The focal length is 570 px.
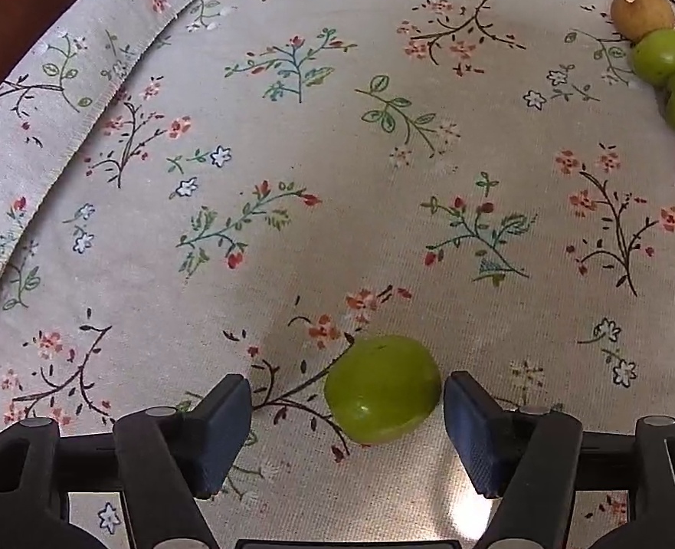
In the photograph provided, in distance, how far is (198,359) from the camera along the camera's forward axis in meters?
0.186

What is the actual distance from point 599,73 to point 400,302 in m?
0.139

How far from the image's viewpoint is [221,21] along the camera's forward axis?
26.8 cm

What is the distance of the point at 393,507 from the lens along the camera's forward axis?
0.160 m

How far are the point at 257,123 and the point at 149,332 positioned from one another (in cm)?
9.6

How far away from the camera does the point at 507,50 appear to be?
233mm

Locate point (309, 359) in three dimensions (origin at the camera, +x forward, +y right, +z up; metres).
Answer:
(0.183, -0.009, -0.027)

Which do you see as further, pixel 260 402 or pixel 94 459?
pixel 260 402

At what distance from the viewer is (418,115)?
22.2 cm

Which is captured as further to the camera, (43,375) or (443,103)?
(443,103)

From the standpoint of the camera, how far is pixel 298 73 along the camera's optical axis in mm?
238

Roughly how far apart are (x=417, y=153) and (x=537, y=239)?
0.056m

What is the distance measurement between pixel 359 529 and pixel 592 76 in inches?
7.96

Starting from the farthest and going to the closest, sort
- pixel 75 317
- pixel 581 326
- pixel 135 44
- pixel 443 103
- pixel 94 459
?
pixel 135 44
pixel 443 103
pixel 75 317
pixel 581 326
pixel 94 459

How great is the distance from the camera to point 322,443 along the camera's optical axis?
171 mm

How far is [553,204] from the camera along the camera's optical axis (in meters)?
0.197

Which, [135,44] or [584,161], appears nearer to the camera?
[584,161]

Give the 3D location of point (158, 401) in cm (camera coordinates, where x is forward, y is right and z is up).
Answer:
(18.1, -5.9, -4.2)

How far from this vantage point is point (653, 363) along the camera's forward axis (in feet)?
0.547

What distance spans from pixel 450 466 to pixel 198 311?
0.098 m

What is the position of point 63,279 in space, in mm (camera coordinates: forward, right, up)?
(208, -108, -3)

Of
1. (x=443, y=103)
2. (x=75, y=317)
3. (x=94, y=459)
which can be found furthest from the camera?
(x=443, y=103)

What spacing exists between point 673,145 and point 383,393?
162 millimetres
